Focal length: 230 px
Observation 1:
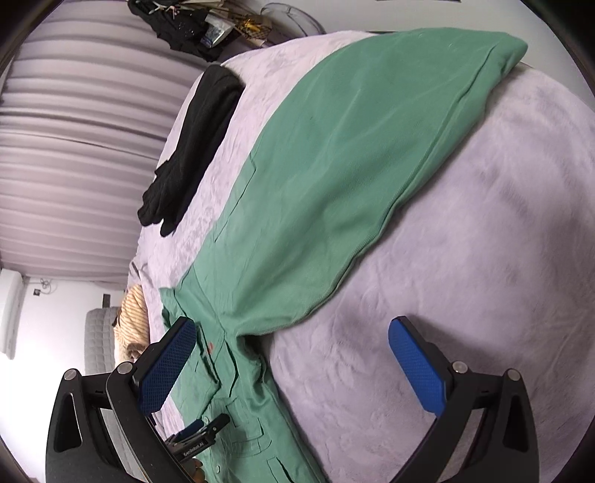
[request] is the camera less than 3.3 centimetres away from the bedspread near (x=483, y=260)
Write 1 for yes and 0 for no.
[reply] 0
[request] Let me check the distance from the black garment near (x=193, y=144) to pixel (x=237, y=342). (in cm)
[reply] 34.8
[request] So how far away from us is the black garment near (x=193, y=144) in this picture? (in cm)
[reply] 35.7
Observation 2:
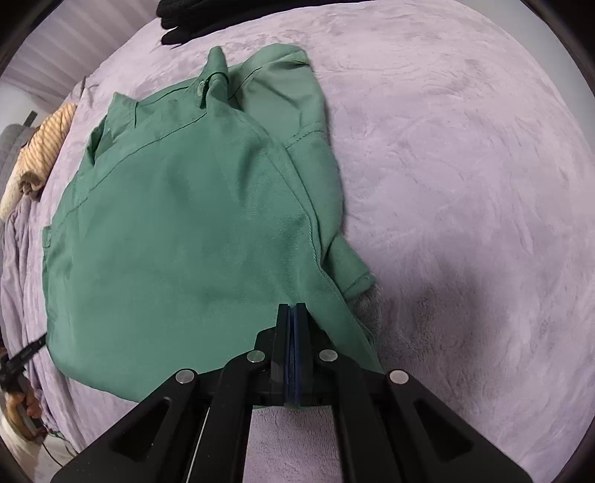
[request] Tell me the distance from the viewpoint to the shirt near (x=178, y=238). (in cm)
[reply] 13.0
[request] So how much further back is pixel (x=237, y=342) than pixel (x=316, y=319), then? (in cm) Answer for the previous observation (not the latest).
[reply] 4.8
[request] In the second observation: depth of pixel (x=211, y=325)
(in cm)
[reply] 12.1
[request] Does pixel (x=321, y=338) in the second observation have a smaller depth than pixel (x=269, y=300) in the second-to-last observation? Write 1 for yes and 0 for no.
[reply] 1
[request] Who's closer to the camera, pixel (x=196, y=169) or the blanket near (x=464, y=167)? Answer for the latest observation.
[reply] blanket near (x=464, y=167)
